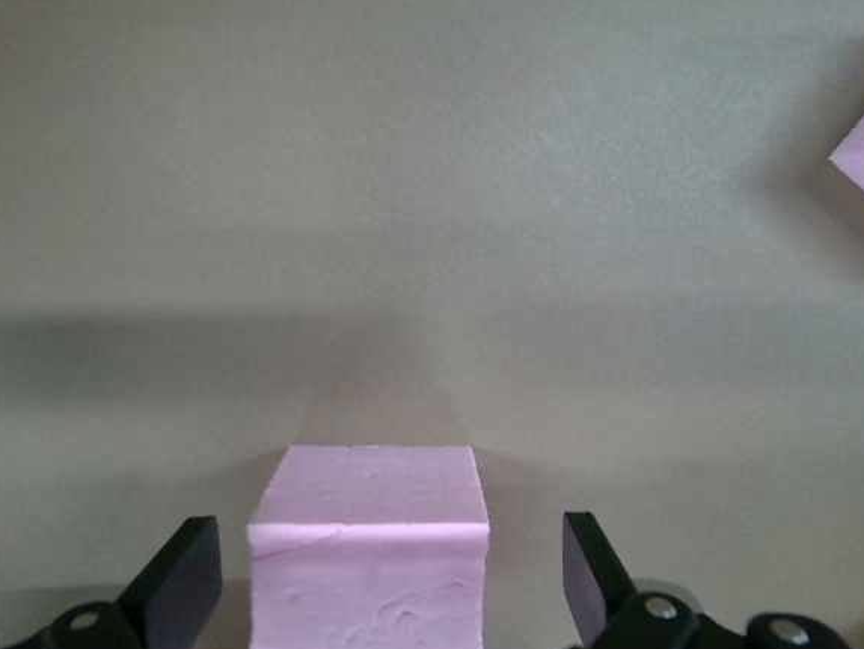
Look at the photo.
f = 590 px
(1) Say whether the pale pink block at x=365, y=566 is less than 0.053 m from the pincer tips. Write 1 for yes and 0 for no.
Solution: 1
